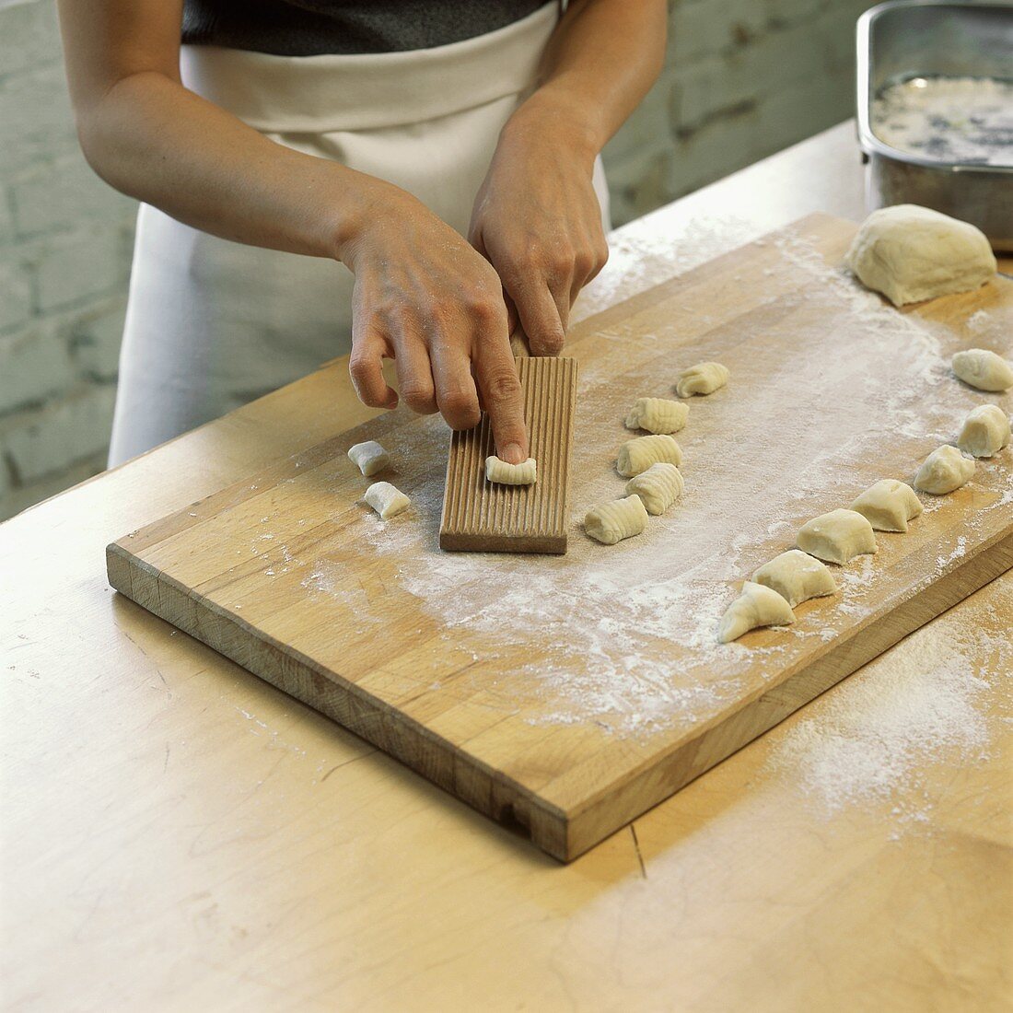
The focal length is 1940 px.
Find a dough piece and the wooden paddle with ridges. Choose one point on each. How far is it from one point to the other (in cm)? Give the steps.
Dough piece: at (919, 254), depth ≈ 118.0 cm
Wooden paddle with ridges: at (515, 505), depth ≈ 99.2 cm
Offset in the image plane ≈ 28.9 cm
Depth offset = 118.0 - 99.2 = 18.8 cm
Distance = sqrt(offset in the image plane^2 + depth offset^2) = sqrt(28.9^2 + 18.8^2) = 34.5 cm
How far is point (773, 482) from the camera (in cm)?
102.7
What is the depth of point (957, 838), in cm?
84.8
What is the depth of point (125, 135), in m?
1.109
